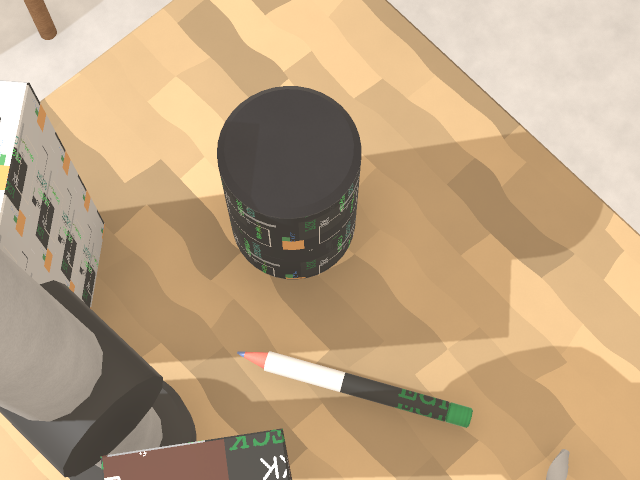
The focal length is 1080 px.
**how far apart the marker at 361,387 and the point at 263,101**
about 17.0 cm

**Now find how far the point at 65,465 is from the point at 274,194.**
about 18.1 cm

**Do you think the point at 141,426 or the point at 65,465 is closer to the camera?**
the point at 65,465

